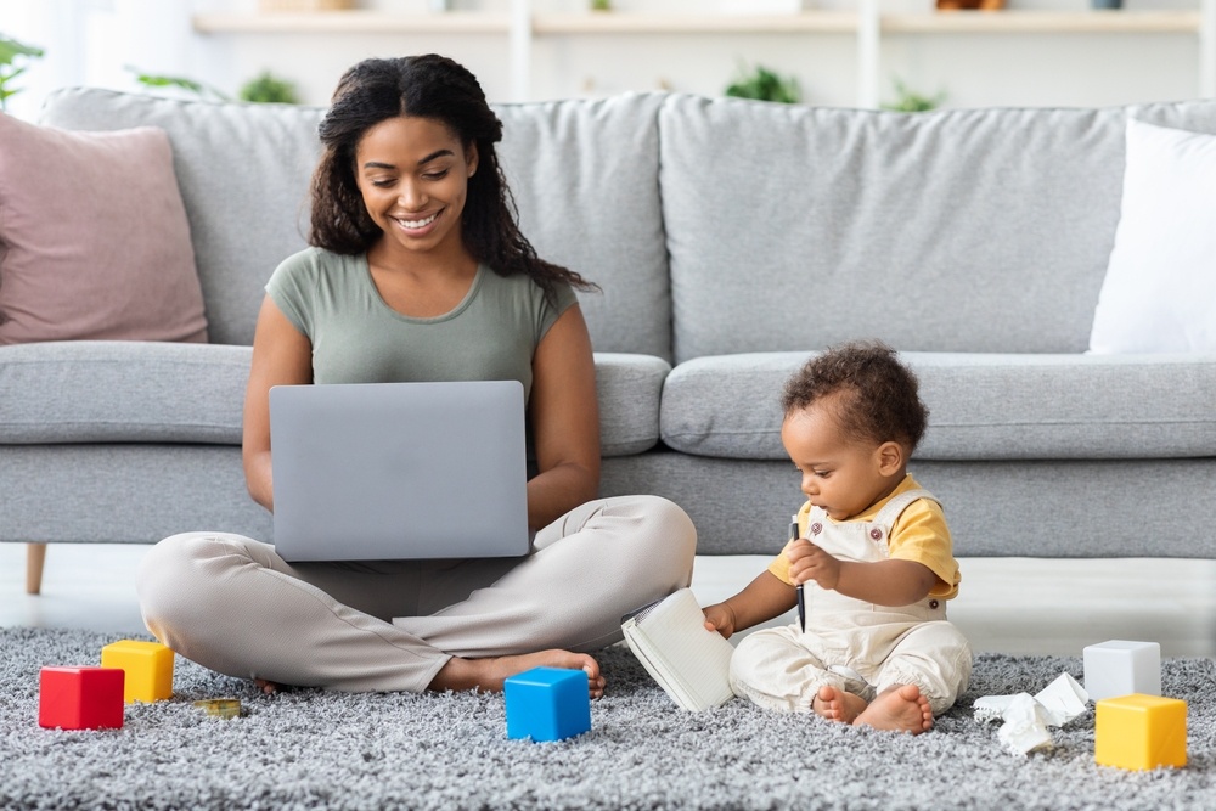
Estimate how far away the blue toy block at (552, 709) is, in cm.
325.7
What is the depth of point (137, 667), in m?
3.45
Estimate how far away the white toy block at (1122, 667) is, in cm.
340.4
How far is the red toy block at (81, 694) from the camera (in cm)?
330.1
